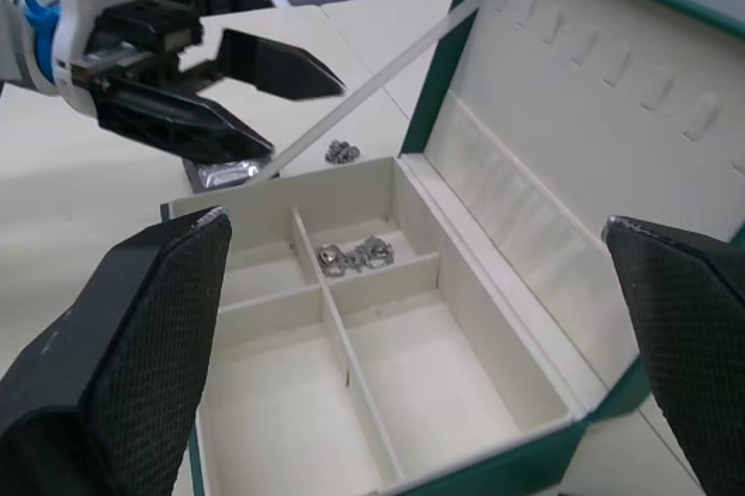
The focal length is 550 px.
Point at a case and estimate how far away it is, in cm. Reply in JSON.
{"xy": [430, 387], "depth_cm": 31.3}
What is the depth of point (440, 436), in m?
0.290
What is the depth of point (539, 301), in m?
0.299
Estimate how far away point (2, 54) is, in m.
0.266
